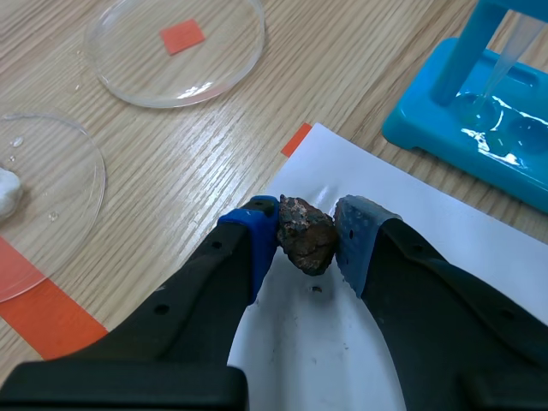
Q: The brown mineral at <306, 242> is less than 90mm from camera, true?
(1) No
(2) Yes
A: (1)
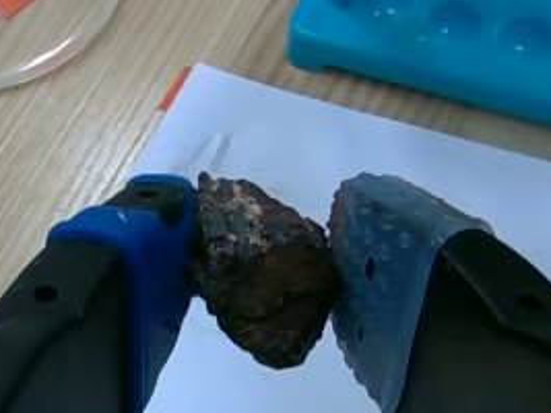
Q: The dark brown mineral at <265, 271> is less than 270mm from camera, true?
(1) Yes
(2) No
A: (1)
